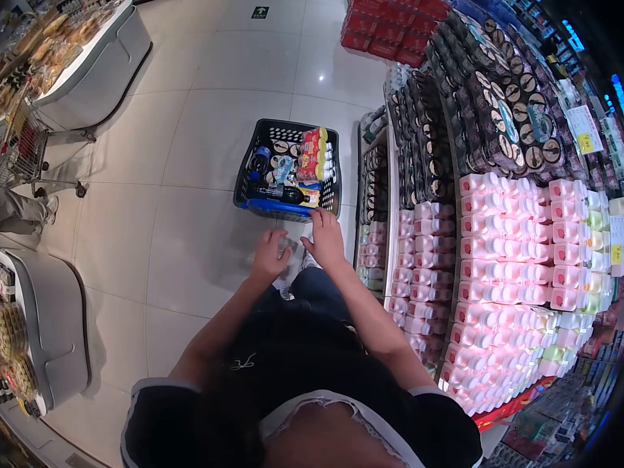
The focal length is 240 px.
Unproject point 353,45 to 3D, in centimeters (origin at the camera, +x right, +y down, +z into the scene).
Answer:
(42.5, -165.2, 161.6)

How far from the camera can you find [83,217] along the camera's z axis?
1.17 metres

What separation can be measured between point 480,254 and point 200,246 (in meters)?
1.39

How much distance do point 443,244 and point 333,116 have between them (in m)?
1.19

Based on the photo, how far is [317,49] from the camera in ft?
5.32

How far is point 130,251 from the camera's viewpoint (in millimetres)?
1240

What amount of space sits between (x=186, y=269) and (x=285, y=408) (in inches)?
52.86

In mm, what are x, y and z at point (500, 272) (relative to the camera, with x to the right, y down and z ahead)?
(495, 99, 474)

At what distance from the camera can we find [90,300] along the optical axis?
1117 mm

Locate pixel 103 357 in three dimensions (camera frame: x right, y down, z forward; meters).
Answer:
(-1.517, 0.950, 1.086)

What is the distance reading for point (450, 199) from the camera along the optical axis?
778 millimetres

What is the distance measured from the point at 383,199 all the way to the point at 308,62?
4.271 ft

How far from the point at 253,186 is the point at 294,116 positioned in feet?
2.87

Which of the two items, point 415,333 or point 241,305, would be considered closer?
point 241,305

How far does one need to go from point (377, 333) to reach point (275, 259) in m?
0.26

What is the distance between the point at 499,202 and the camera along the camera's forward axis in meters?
0.50

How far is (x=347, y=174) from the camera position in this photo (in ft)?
5.07

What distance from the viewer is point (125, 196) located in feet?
4.12

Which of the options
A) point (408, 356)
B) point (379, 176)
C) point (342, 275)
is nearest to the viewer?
point (408, 356)

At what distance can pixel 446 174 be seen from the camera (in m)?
0.79

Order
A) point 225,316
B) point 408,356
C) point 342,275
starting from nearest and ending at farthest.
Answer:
point 408,356 < point 225,316 < point 342,275

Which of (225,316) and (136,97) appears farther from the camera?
(136,97)
